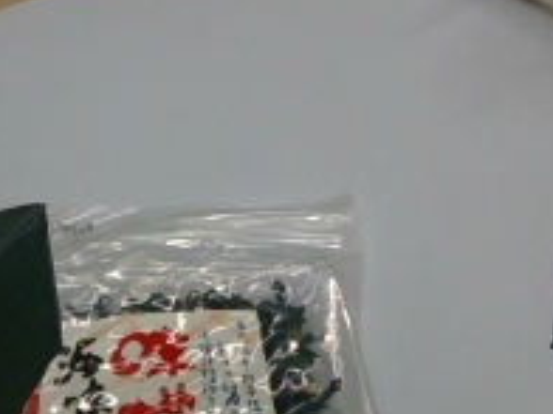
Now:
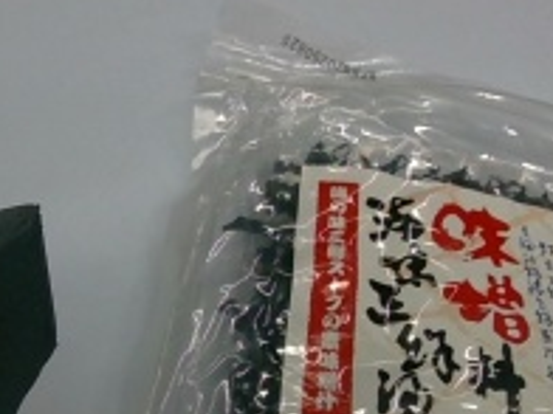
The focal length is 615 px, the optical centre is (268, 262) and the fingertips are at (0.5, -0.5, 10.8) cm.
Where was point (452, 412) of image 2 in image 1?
out of view
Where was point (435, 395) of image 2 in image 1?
out of view
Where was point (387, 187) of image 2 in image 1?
[72, 333]
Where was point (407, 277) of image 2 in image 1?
[85, 411]
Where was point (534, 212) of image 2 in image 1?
[214, 316]
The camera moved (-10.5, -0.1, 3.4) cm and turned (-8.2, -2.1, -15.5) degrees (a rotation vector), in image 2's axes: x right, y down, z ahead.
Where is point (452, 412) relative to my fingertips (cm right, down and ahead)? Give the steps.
Match in image 1: out of view, so can't triangulate
Depth ≈ 16.4 cm
Right of the camera = (x − centre x) × depth ÷ focal length = (452 − 268) × 16.4 ÷ 615 = 4.9 cm
Down from the camera = (y − centre y) × depth ÷ focal length = (412 − 262) × 16.4 ÷ 615 = 4.0 cm
From the fingertips = (right, down, depth) − fingertips = (4.9, 4.0, 16.4) − (0.5, -0.5, 10.8) = (4.4, 4.5, 5.6) cm
Is that point where the fingertips would close? no
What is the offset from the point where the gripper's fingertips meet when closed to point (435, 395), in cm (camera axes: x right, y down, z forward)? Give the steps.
Match in image 1: out of view, so can't triangulate
Depth ≈ 16.6 cm
Right of the camera = (x − centre x) × depth ÷ focal length = (435 − 268) × 16.6 ÷ 615 = 4.5 cm
Down from the camera = (y − centre y) × depth ÷ focal length = (395 − 262) × 16.6 ÷ 615 = 3.6 cm
From the fingertips = (right, down, depth) − fingertips = (4.5, 3.6, 16.6) − (0.5, -0.5, 10.8) = (4.0, 4.1, 5.8) cm
Is that point where the fingertips would close? no
